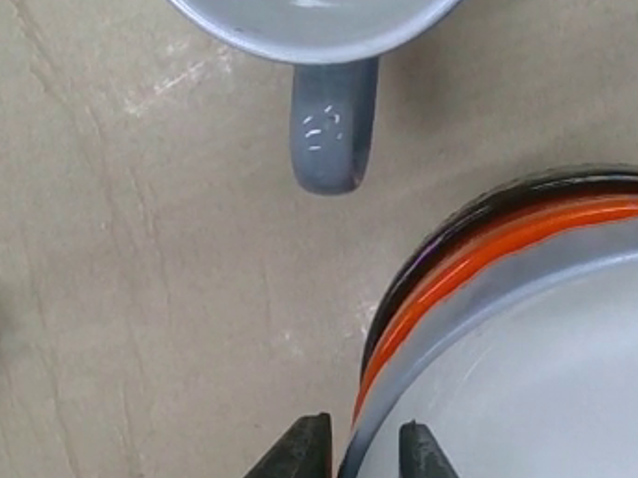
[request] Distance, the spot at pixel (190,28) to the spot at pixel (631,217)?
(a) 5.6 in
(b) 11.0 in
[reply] a
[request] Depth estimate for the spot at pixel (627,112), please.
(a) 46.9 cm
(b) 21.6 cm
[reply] b
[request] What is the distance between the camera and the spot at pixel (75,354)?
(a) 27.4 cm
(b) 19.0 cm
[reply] a
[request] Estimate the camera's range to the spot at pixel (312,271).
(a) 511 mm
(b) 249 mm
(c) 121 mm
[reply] b
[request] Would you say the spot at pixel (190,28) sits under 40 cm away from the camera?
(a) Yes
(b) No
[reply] a
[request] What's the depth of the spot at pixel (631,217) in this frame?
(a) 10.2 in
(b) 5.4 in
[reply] b
